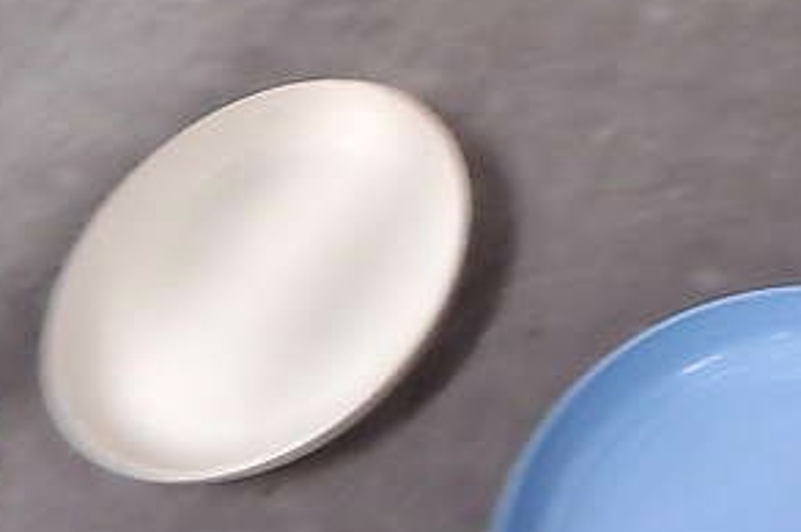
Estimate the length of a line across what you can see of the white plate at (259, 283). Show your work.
Real span ≈ 20.1 cm
Edge pixels: (85, 455), (430, 110)
Span in pixels = sqrt((430 - 85)^2 + (455 - 110)^2) = 488 px
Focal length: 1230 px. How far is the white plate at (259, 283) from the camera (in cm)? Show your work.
Depth = focal length * real span / span in pixels = 1230 * 20.1 / 488 = 50.7 cm
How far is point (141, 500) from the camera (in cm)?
49.8
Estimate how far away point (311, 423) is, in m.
0.47
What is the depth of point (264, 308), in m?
0.53
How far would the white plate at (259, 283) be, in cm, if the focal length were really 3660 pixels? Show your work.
Depth = focal length * real span / span in pixels = 3660 * 20.1 / 488 = 150.8 cm
